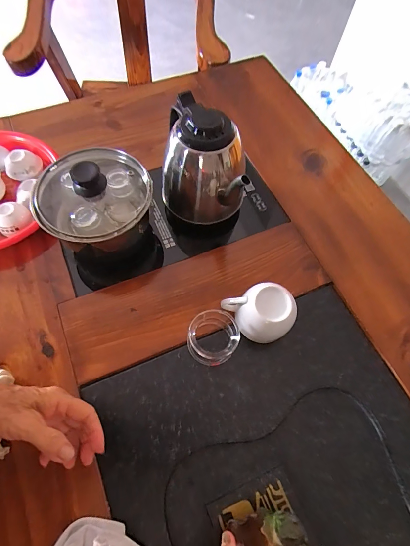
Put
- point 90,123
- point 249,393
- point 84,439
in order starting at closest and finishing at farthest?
point 84,439 → point 249,393 → point 90,123

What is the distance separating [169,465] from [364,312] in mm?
346

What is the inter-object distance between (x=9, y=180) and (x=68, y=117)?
0.667 ft

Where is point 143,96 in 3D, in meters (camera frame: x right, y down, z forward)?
(-0.135, -0.381, 0.661)

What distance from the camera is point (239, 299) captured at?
389 millimetres

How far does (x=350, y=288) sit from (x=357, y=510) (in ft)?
0.947

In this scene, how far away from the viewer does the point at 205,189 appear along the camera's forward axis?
0.478m

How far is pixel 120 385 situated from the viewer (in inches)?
15.02

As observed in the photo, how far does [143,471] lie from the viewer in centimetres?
33.8

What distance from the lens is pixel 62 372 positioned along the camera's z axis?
15.14 inches

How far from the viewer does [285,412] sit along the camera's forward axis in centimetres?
38.0

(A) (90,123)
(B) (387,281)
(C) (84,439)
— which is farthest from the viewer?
(A) (90,123)

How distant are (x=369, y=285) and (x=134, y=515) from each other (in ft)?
1.463

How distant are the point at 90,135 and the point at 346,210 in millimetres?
522

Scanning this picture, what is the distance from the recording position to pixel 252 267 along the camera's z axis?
470 millimetres

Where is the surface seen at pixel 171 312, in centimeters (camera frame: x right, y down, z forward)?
(-5.0, 6.0, 43.3)

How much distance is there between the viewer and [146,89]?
2.208ft

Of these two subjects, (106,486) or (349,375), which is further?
(349,375)

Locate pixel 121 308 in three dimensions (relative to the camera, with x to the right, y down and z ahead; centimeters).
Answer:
(-12.3, 5.4, 43.2)

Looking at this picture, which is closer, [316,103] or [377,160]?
[377,160]

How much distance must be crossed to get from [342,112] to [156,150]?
1490 millimetres

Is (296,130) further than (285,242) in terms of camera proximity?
Yes

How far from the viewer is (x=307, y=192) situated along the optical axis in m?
0.556
